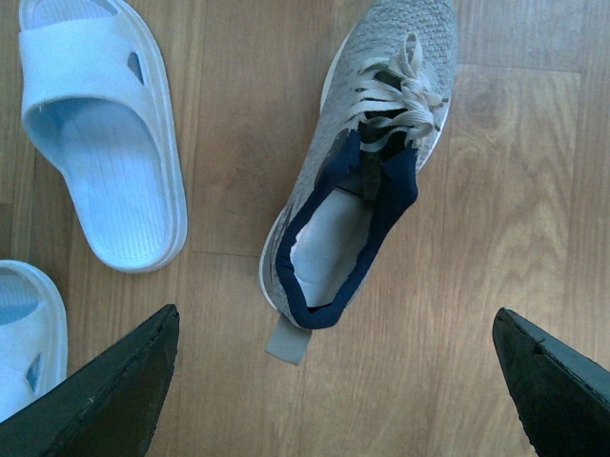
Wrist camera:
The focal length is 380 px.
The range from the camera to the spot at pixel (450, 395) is 32.0 cm.
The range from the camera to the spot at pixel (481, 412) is 32.0 cm.
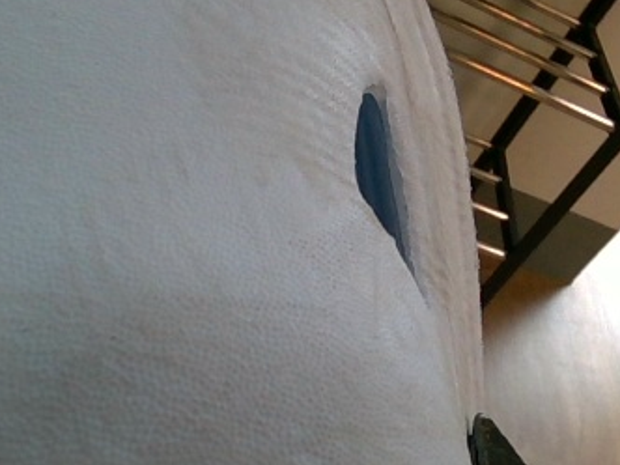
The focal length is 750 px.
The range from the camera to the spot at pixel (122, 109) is 7.1 cm.
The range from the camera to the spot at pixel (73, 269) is 6.3 cm.
